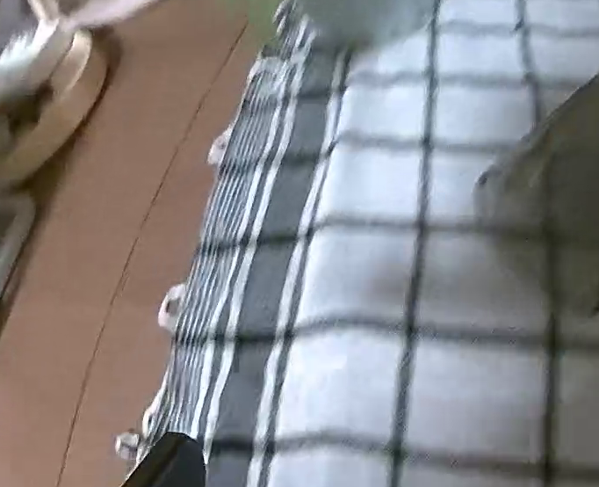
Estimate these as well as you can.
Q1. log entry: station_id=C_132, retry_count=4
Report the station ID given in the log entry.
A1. The station ID is C_132.

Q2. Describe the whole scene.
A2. A white cloth with dark grid lines and a striped border covers much of the view, with small pale loops along its left edge. To the left is a reddish-brown surface with a thin dark line running across it and some pale, blurry objects in the upper corner. A greyish item rests on the cloth at the right, and a dark tip pokes in at the bottom.

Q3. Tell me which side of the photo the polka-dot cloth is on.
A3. The cloth is checked, not polka-dot; it's on the right.

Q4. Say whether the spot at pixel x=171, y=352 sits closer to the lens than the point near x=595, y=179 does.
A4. Nope

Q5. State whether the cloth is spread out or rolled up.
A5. The cloth is spread out.

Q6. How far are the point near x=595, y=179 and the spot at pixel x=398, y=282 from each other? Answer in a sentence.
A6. The distance from the point near x=595, y=179 to the spot at pixel x=398, y=282 is 10.9 cm.

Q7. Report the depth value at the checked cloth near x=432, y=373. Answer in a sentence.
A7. The z-distance from the camera to the checked cloth near x=432, y=373 is 21.3 cm.

